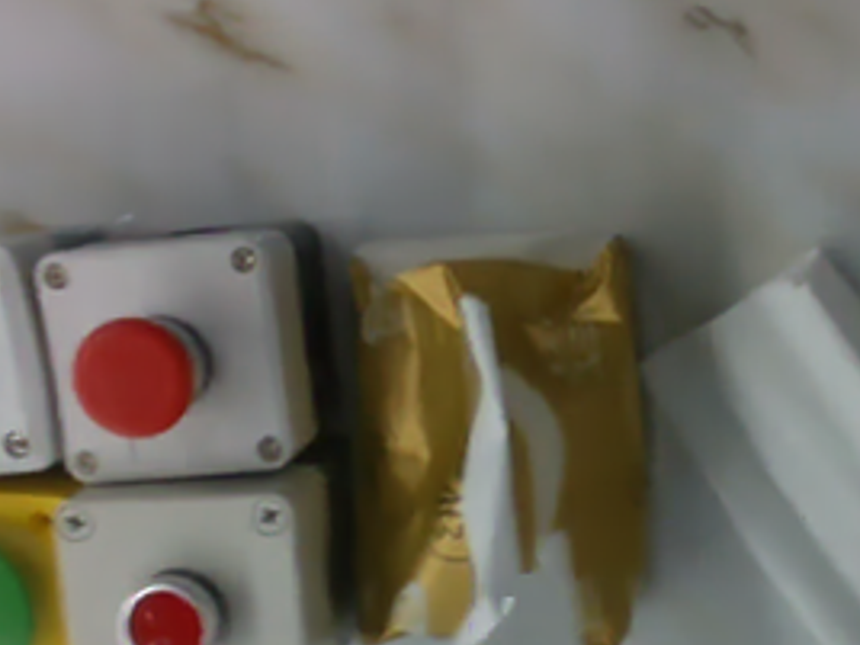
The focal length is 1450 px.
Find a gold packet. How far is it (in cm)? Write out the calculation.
Location: (556, 300)
Endpoints: (359, 449), (641, 446)
Size in pixels = sqrt((641 - 359)^2 + (449 - 446)^2) = 282 px
Actual size ≈ 9.2 cm
Distance = focal length * actual size / size in pixels = 1450 * 9.2 / 282 = 47.3 cm
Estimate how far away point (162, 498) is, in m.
0.43
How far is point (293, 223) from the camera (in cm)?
48.7
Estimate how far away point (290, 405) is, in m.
0.44
